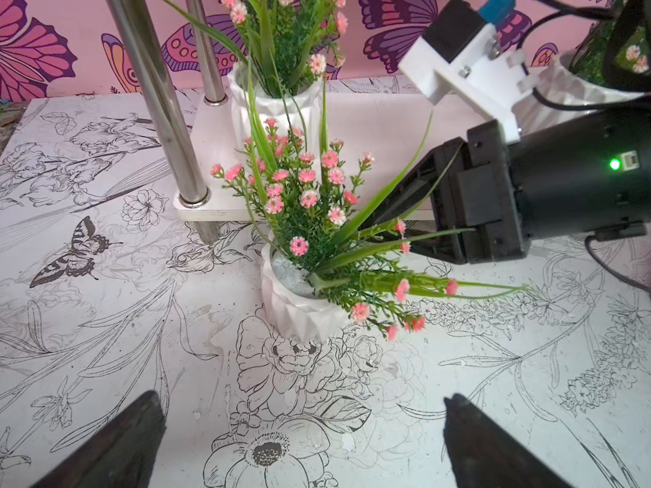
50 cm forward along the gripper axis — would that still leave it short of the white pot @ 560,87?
no
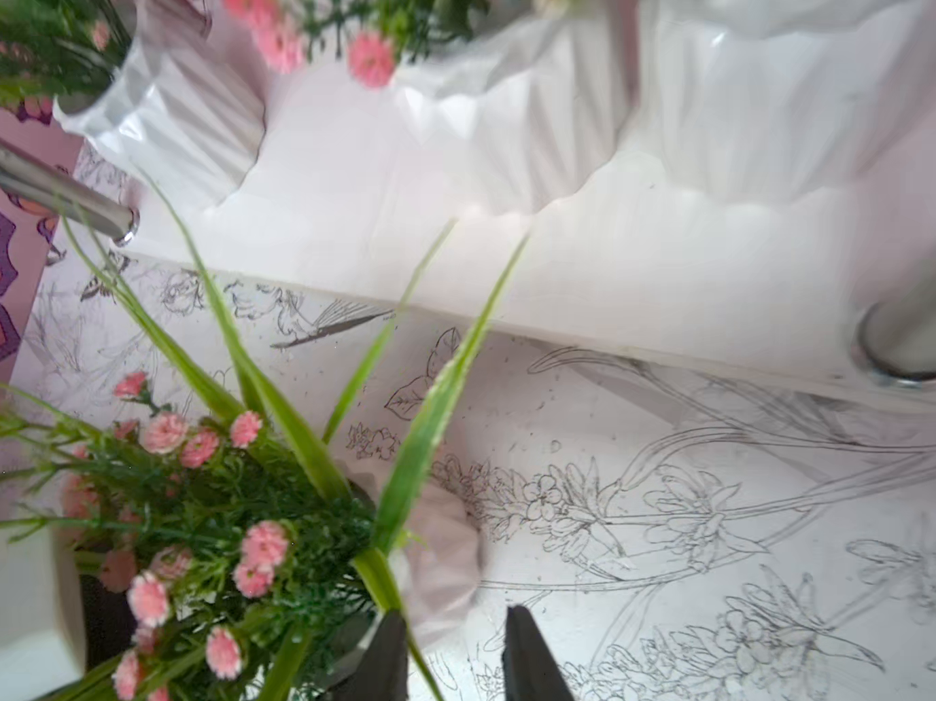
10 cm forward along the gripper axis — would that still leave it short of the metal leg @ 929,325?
no
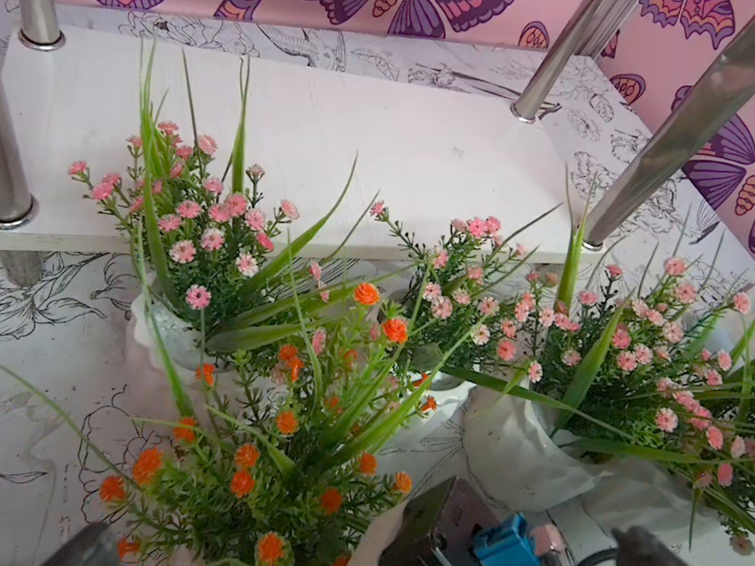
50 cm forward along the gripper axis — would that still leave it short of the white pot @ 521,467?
no
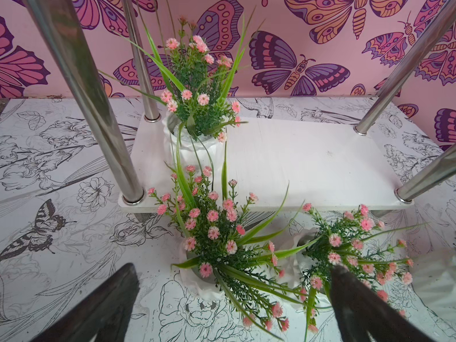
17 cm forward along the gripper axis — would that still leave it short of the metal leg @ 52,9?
no
